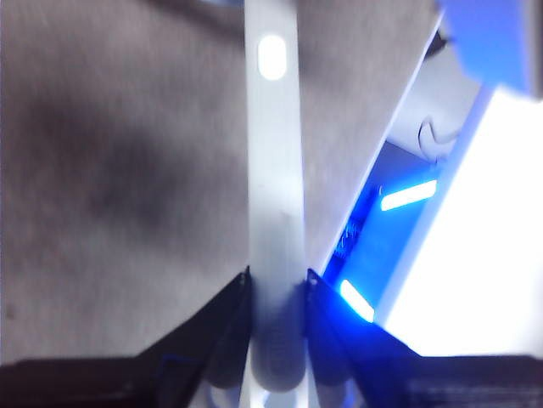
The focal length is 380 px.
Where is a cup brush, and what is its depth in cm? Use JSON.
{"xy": [274, 169], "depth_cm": 11.5}
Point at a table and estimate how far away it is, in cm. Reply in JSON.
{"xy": [110, 169], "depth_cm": 22.8}
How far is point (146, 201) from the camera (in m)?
0.229
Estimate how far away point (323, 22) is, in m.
0.244
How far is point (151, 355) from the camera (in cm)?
7.6
